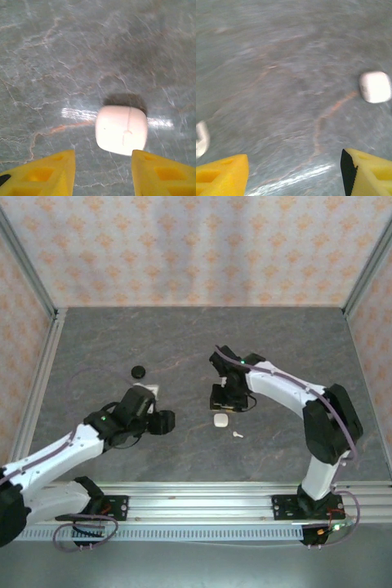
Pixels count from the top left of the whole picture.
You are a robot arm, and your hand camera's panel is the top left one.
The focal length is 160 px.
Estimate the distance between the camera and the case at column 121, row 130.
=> 13.0 cm
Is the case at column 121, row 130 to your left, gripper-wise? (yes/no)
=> No
